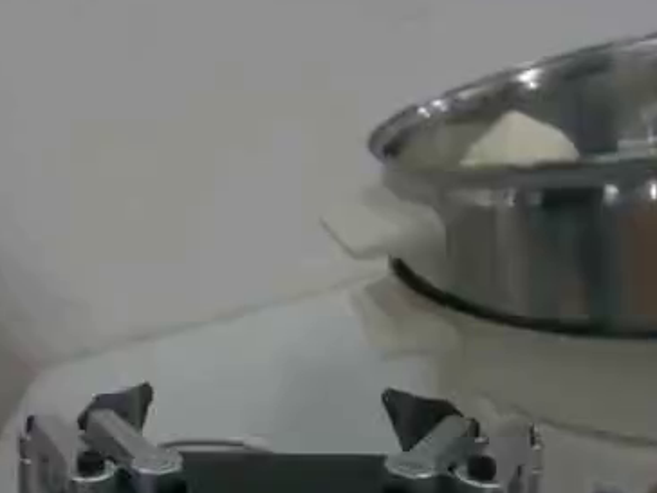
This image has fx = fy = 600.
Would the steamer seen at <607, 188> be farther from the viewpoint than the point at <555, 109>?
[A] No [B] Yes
[A]
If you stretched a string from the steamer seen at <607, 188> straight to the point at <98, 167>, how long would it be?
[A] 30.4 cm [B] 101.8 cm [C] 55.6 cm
[C]
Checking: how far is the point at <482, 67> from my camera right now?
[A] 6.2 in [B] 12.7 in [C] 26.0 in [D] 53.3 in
[C]
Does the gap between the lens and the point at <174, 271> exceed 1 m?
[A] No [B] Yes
[A]
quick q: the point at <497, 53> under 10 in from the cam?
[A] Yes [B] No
[B]
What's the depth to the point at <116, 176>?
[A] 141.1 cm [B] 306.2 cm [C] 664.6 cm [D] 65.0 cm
[D]
